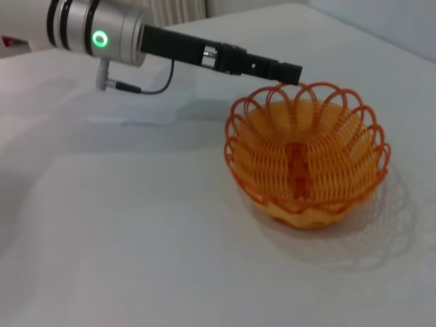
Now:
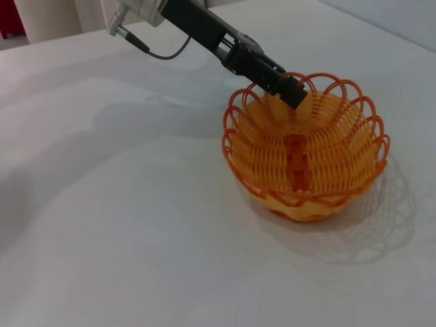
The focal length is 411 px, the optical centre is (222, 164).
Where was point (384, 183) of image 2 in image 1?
[385, 191]
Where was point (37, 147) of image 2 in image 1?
[41, 155]
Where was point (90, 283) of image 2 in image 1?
[94, 289]
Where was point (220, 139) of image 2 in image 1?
[222, 147]
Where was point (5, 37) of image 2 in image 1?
[7, 45]
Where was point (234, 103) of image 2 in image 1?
[235, 112]
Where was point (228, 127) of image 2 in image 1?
[230, 135]
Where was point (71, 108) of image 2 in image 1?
[75, 116]
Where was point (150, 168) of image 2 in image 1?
[153, 176]
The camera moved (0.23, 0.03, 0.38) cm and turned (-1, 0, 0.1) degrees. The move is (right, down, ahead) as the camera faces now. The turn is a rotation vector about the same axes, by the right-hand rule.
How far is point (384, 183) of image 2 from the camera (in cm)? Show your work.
Same point in image 1: (385, 191)
Lens distortion: small
With the camera's turn undone = (385, 191) rotated by (1, 0, -0.1) degrees = (385, 184)
Disparity in x = 385 - 384 = 1 px, too small to triangulate
Estimated depth ≈ 31.8 cm
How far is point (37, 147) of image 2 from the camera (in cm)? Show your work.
Same point in image 1: (41, 155)
Lens distortion: small
With the camera's turn undone = (41, 155) rotated by (1, 0, -0.1) degrees = (41, 148)
Disparity in x = 41 - 37 = 4 px, too small to triangulate
Estimated depth ≈ 39.9 cm
